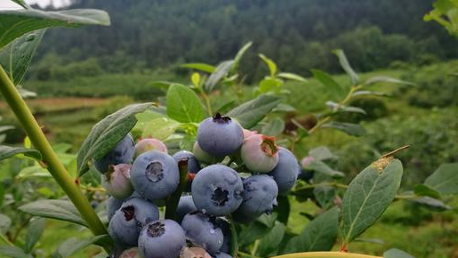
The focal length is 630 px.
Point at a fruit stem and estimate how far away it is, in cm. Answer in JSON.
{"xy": [178, 191], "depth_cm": 20.8}
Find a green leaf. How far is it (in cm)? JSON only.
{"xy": [29, 21], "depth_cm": 18.1}
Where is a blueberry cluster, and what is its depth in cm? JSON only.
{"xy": [200, 215], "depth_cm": 20.4}
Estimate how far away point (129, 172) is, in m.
0.21
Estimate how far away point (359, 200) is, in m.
0.22
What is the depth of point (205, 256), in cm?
19.7
